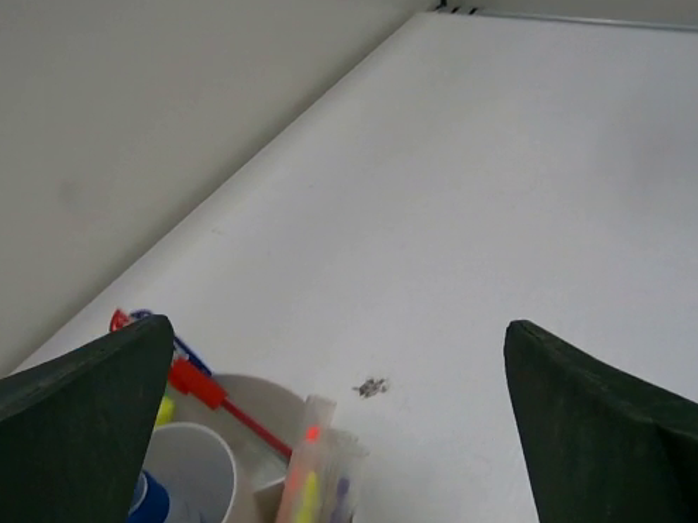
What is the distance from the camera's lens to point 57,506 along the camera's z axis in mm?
94

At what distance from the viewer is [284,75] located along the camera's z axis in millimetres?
617

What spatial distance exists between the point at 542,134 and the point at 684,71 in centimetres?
20.0

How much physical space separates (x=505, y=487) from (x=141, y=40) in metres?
0.424

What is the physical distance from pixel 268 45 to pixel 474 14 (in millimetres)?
403

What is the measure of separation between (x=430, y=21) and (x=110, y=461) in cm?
79.4

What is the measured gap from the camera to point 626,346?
364 millimetres

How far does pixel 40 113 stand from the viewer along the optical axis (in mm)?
393

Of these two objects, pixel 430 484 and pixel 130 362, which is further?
pixel 430 484

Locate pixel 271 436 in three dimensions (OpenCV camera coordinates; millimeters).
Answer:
(-37, 84, 264)

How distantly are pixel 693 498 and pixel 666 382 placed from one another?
1.057 ft

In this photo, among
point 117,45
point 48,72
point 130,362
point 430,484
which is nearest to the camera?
point 130,362

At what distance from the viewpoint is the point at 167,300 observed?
0.458 m

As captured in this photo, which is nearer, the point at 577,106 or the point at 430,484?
the point at 430,484

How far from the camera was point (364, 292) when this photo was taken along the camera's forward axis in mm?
433

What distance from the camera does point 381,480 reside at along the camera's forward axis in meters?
0.324

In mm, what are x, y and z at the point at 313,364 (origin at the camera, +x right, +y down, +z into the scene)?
(-25, 73, 390)

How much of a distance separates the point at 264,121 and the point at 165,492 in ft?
1.541

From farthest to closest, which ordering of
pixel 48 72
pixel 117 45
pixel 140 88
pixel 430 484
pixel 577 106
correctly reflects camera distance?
pixel 577 106 → pixel 140 88 → pixel 117 45 → pixel 48 72 → pixel 430 484

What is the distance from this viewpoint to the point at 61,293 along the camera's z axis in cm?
45.0

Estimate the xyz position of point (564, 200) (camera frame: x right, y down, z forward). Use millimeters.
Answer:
(187, -53, 475)

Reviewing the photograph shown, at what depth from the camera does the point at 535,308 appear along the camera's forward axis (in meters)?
0.398

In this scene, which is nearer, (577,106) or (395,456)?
(395,456)
